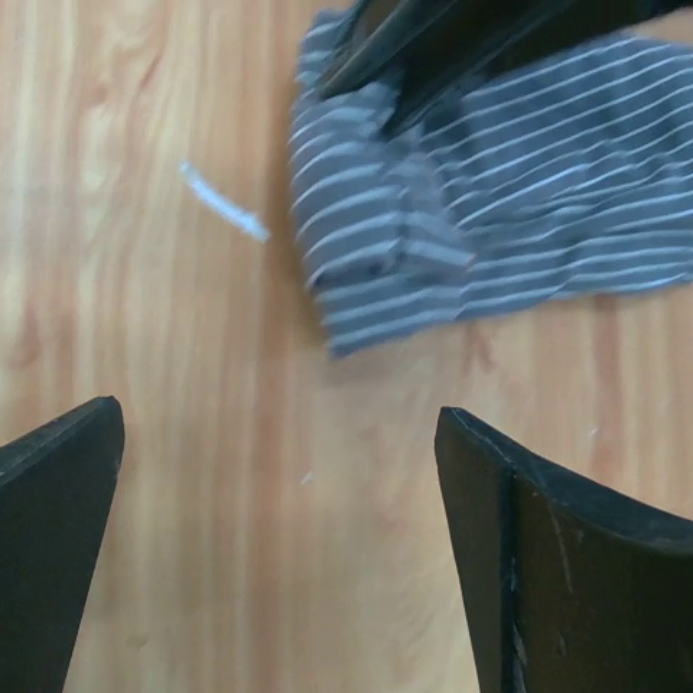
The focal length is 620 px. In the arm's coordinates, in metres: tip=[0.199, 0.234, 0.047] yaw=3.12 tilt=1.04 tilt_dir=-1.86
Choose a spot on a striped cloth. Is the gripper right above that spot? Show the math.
Striped cloth: pixel (565, 188)
Going straight down, the gripper lands at: (232, 416)
Gap right in the image: about 0.115 m
Gap up in the image: about 0.080 m
Image right, in the arm's axes = (cos(yaw), sin(yaw)) = (cos(3.12), sin(3.12)) = (-1.000, 0.022)
Image up, in the arm's axes = (-sin(yaw), cos(yaw)) = (-0.022, -1.000)
Move = gap right * image right + gap up * image up = 0.115 * (-1.000, 0.022) + 0.080 * (-0.022, -1.000) = (-0.117, -0.077) m
Target = tip + move = (0.199, 0.234) + (-0.117, -0.077) = (0.082, 0.157) m
Length of the move = sqrt((-0.117)^2 + (-0.077)^2) = 0.140 m
Lined up (within 0.02 m)? 0.140 >= 0.02, so no
